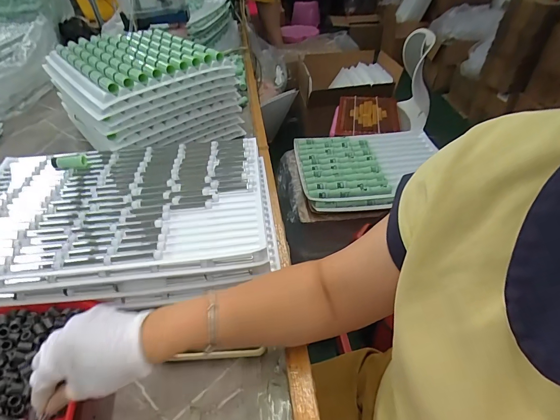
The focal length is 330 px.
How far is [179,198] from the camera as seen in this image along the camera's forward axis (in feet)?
1.769

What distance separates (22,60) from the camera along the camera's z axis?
96.9 centimetres

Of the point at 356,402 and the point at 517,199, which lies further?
the point at 356,402

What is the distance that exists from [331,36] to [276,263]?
2195mm

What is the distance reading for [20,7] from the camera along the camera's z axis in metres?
1.229

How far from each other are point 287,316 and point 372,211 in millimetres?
623

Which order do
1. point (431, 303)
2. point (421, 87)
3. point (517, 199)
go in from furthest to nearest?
point (421, 87) > point (431, 303) > point (517, 199)

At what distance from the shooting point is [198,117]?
0.741 metres

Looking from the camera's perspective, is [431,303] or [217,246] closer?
[431,303]

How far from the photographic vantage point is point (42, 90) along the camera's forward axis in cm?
117.7

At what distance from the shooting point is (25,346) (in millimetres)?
410

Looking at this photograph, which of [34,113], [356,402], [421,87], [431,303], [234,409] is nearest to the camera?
[431,303]

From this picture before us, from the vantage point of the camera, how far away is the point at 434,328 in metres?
0.238

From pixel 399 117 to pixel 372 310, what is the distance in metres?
1.207

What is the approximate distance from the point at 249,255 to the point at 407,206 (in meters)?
0.235

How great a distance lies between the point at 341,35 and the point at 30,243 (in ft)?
7.516

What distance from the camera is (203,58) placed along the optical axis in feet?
2.323

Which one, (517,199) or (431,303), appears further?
(431,303)

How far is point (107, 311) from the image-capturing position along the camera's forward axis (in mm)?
342

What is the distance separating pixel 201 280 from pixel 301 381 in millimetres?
186

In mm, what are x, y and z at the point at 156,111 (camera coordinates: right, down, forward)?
(-254, -202, 673)

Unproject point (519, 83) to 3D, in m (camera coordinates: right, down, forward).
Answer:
(1.320, -0.697, 1.804)

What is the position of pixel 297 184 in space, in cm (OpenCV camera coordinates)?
(5.5, -8.2, 103.3)
